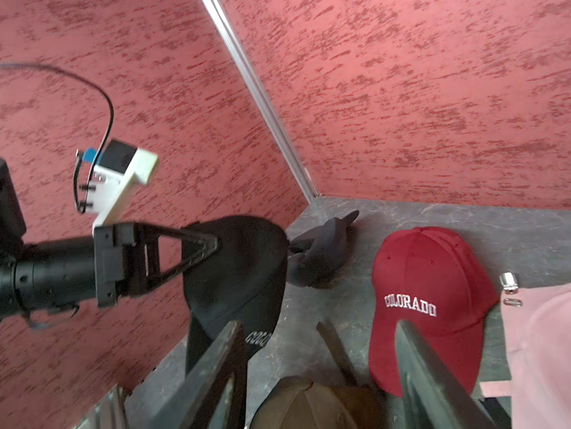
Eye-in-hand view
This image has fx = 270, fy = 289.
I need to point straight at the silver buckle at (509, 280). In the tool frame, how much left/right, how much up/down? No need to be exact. Right: 29 centimeters; down: 23 centimeters.
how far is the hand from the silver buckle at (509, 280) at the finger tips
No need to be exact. 45 centimeters.
